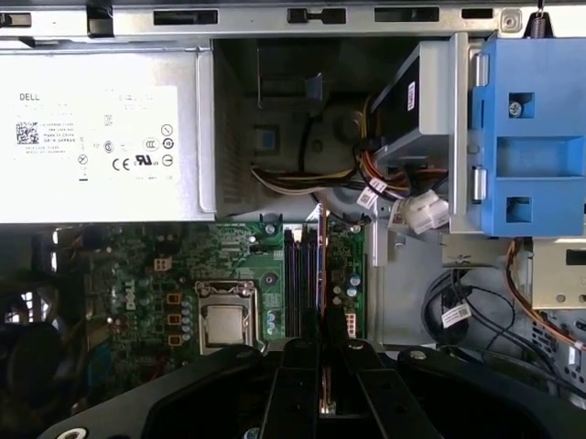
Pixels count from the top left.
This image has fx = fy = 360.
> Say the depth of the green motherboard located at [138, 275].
About 0.312 metres
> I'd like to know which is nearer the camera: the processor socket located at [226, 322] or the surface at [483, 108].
The surface at [483, 108]
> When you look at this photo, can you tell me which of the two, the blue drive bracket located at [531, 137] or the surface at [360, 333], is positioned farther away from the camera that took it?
The surface at [360, 333]
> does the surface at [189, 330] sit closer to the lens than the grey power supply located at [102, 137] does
Nope
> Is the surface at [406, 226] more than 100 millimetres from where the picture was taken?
Yep
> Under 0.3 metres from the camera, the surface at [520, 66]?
Yep
